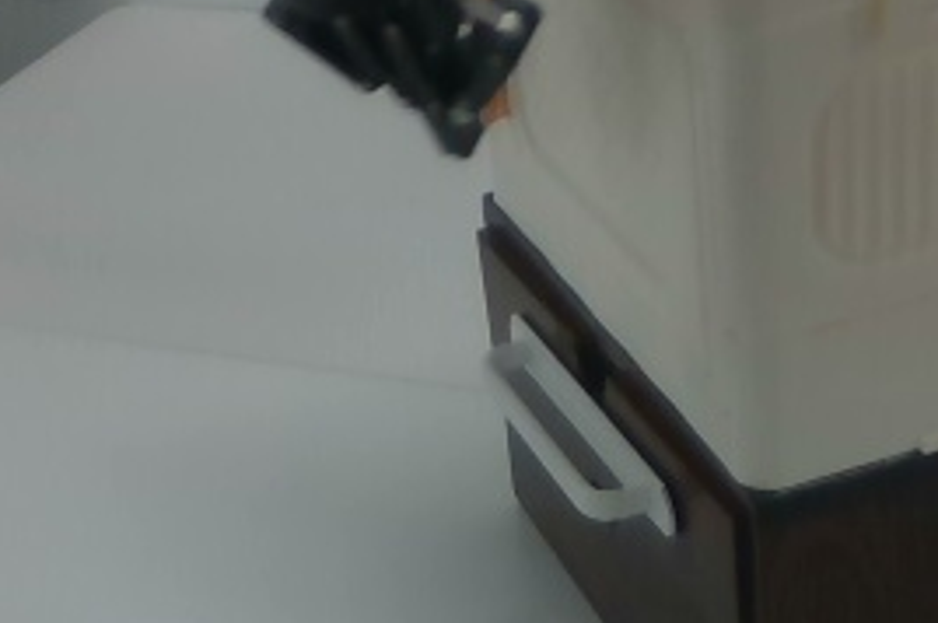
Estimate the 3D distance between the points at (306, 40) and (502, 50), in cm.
10.4
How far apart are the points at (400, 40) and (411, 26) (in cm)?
0.7
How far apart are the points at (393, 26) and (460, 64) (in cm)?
5.7
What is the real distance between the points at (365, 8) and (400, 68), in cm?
7.7
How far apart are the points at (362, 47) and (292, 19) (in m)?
0.038
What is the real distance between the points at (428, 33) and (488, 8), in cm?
2.8
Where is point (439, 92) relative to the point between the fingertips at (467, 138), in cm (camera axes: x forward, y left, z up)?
-5.1, 1.4, 1.1
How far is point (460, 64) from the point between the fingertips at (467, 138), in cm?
5.5
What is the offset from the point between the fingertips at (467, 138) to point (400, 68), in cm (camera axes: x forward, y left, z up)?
-5.1, 3.0, 2.1
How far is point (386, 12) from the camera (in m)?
0.852
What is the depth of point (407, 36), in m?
0.848
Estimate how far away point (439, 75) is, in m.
0.881
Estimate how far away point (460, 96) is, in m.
0.885
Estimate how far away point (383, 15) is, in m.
0.856
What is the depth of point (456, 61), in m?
0.896
